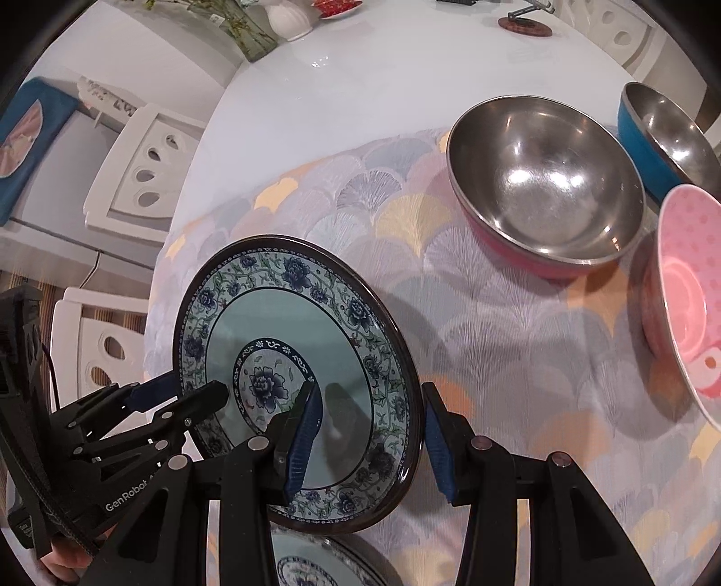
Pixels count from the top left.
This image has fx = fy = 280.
**Check which of the surface at column 145, row 284 and the surface at column 571, row 285 is farther from the camera. Answer in a sentence.**
It would be the surface at column 145, row 284.

**Range to the surface at column 229, row 219? Measure in centimeters. No need to be exact. Tell me briefly.**
Estimated at 27 centimetres.

**Is the surface at column 478, row 340 nearer to the point the photo was taken from than the surface at column 206, row 471? Yes or no?**
No.

